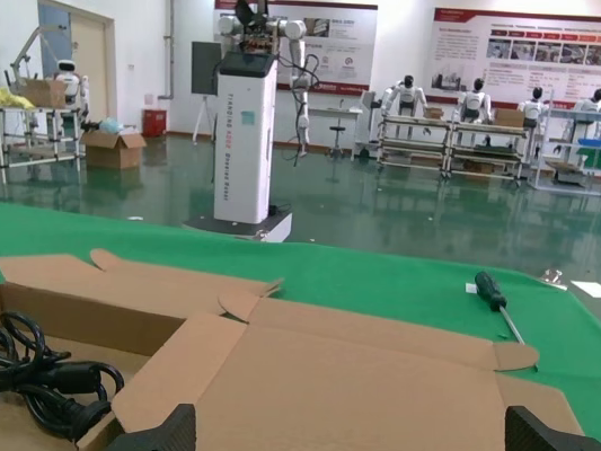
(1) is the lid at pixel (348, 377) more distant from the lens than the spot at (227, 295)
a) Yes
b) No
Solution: b)
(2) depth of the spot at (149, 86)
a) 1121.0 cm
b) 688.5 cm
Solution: b)
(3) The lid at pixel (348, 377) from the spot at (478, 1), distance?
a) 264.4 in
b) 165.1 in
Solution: a)
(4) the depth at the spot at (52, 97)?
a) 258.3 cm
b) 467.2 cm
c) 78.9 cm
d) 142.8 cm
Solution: b)
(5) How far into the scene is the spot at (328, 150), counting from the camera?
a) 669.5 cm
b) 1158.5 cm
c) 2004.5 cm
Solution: a)
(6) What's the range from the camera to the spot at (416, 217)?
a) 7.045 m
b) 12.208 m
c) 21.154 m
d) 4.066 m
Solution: d)
